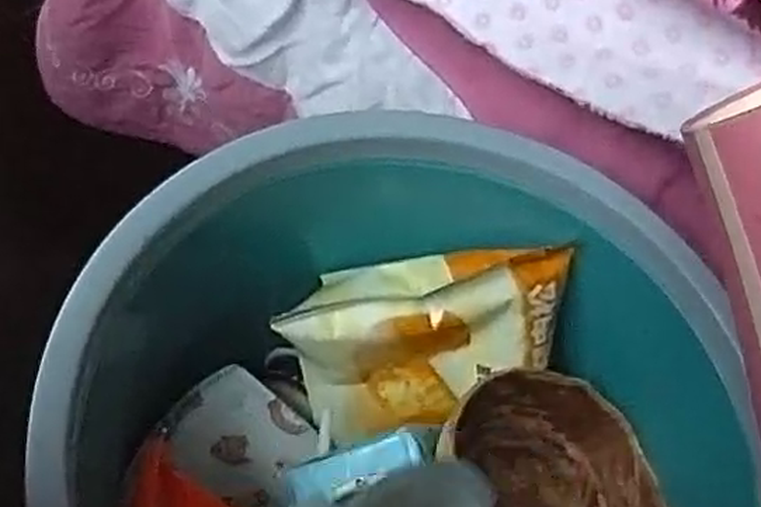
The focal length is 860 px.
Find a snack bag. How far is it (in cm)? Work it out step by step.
Position in the image: (398, 337)
Edge pixels: (303, 367), (558, 308)
Size in pixels = √((558 - 303)² + (367 - 308)²) = 262 px
True size ≈ 9.6 cm
Depth = focal length × true size / size in pixels = 860 × 9.6 / 262 = 31.5 cm
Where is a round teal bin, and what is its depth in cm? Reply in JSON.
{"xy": [180, 294], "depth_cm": 26.9}
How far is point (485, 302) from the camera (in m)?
0.298
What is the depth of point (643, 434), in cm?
30.8
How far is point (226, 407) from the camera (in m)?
0.311
